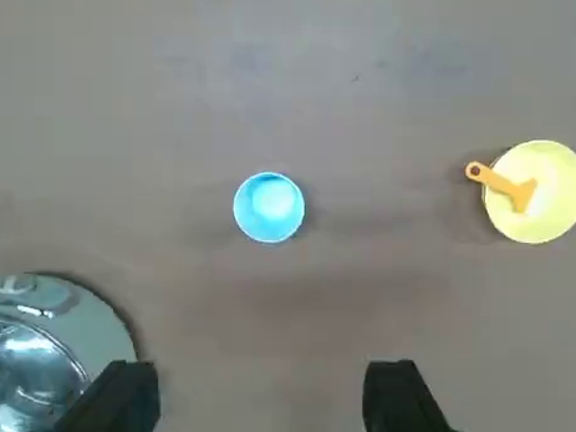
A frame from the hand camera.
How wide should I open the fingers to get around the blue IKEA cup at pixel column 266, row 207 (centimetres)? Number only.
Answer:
8.2
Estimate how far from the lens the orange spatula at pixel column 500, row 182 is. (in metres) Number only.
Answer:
0.556
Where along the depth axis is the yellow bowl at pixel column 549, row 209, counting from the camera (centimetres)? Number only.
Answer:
58.8
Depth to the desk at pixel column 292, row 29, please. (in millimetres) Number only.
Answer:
561
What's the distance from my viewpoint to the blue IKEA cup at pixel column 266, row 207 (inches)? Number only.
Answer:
23.3
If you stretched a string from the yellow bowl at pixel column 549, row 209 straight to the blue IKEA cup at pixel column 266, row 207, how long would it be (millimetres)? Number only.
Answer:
347
